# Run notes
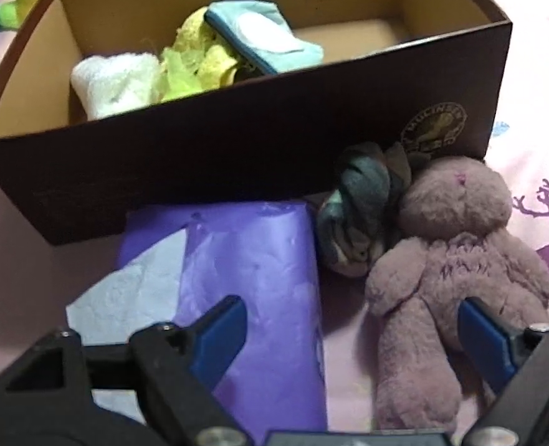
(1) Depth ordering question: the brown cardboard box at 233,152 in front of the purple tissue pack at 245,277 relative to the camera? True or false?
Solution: False.
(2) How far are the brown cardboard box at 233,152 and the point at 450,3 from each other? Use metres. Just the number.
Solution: 0.190
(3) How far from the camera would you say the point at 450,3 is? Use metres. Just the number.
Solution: 0.285
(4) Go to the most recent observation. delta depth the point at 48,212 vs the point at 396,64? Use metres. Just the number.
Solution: 0.066
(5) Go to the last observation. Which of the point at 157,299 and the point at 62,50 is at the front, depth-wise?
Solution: point at 157,299
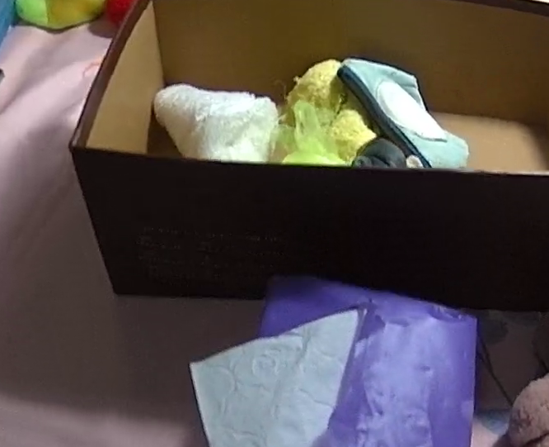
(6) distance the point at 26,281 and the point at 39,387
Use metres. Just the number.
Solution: 0.083
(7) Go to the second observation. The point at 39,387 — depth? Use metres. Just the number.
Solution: 0.306
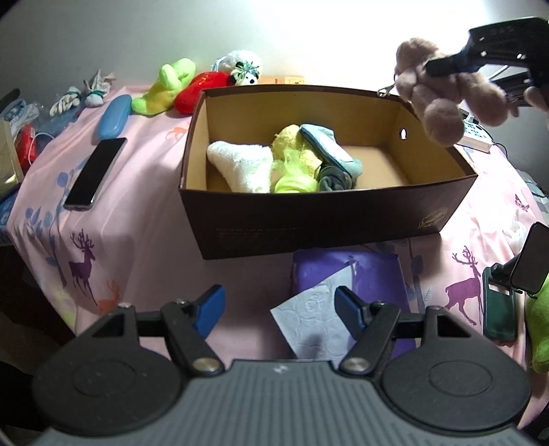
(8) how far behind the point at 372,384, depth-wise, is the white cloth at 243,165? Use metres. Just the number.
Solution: 0.230
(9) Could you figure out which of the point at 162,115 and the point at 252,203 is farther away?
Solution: point at 162,115
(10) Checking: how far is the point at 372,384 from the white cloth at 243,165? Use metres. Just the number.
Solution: 0.264
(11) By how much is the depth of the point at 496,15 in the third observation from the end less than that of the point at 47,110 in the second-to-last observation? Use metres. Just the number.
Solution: 0.298
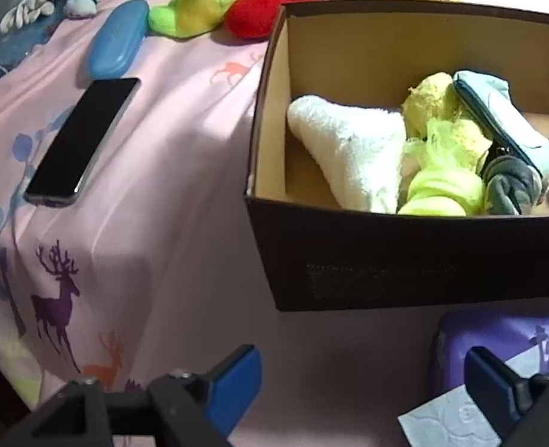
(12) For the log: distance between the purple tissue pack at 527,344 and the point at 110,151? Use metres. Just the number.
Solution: 0.397
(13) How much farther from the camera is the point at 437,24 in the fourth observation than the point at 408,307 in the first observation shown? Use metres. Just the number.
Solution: 0.100
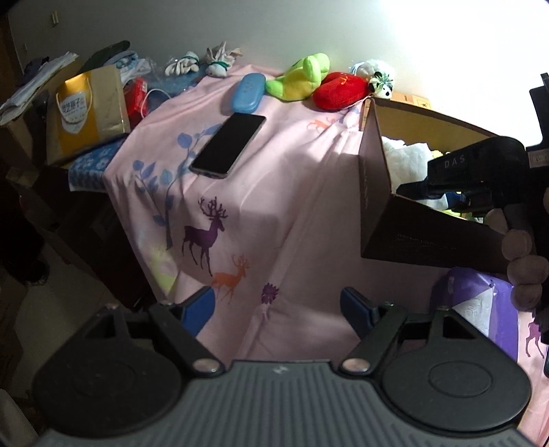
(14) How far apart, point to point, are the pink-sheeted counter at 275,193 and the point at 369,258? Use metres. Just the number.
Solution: 0.168
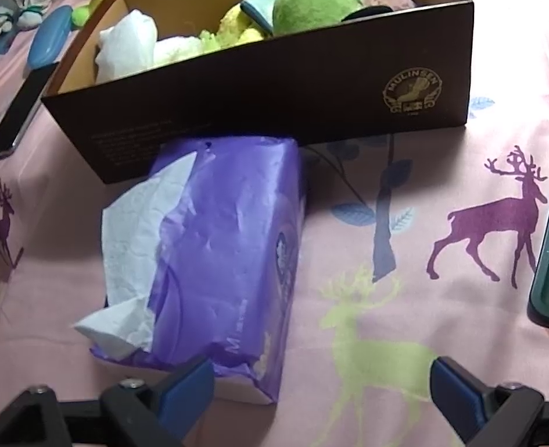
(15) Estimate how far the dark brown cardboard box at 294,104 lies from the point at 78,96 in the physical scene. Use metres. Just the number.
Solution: 0.158
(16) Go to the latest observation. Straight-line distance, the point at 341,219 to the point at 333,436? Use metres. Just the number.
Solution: 0.142
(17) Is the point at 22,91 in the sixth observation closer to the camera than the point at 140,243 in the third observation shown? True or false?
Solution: False.
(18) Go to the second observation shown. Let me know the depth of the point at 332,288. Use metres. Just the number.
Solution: 0.270
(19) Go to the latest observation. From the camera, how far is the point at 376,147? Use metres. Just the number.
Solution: 0.324
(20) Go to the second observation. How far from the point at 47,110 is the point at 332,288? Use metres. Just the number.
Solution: 0.360
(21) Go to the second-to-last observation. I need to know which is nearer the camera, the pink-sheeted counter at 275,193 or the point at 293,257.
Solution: point at 293,257
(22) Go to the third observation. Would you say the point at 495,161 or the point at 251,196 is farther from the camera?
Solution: point at 495,161
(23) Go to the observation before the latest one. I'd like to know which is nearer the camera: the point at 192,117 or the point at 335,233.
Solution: point at 335,233
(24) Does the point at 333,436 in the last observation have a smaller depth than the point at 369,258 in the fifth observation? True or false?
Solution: True.
